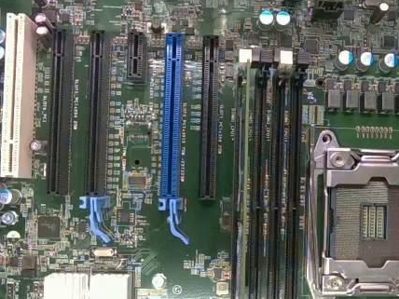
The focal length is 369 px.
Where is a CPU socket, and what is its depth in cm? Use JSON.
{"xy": [374, 215], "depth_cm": 20.9}
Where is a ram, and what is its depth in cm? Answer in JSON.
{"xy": [245, 191], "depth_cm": 20.6}
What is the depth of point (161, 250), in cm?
20.5
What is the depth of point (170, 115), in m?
0.202
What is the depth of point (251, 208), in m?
0.207
